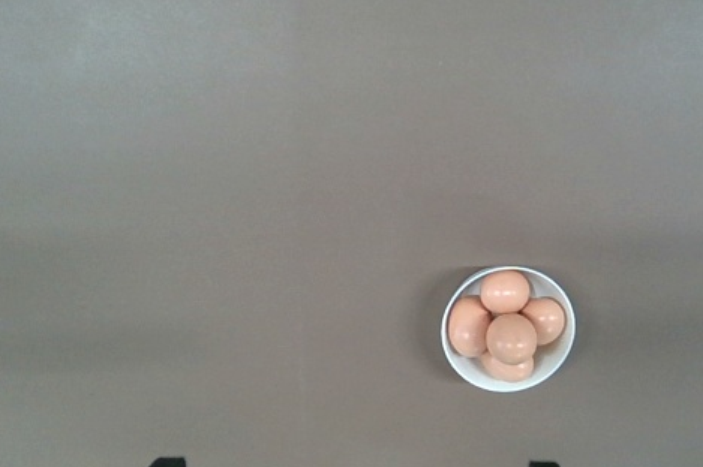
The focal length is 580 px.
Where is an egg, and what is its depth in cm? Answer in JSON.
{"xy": [505, 289], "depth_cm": 50.0}
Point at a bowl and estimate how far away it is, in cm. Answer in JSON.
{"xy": [549, 358], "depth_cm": 52.8}
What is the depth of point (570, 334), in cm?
52.2
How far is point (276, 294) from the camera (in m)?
0.551
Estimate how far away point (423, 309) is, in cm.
55.5
